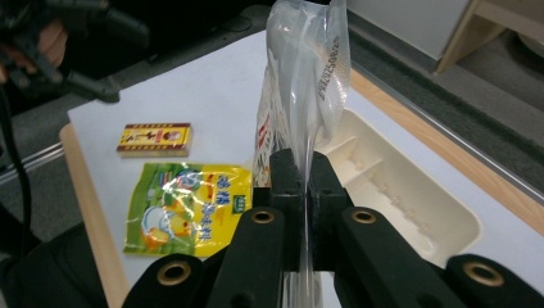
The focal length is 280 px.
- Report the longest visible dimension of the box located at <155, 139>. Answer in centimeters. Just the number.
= 12.5
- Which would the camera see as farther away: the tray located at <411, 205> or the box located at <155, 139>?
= box
